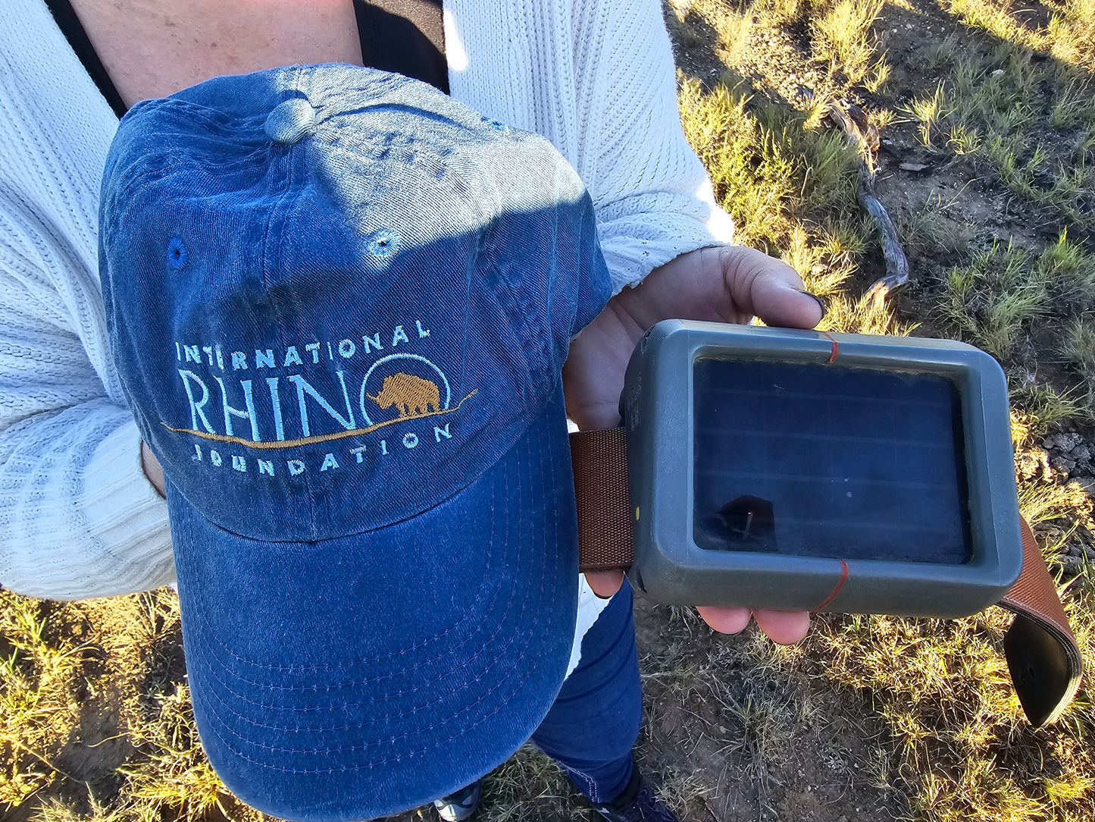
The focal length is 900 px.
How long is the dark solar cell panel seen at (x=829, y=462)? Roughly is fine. Roughly 0.10 m
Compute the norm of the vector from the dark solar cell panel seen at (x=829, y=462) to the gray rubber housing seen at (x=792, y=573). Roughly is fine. Roughly 0.05 m
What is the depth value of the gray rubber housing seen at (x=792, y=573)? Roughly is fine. Roughly 0.32 m
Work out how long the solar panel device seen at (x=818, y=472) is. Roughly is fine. Roughly 0.14 m
